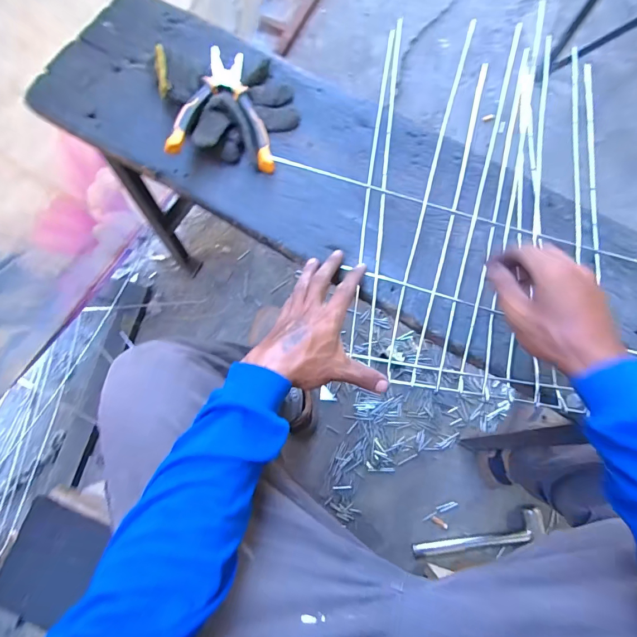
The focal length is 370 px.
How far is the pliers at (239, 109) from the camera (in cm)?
47.8
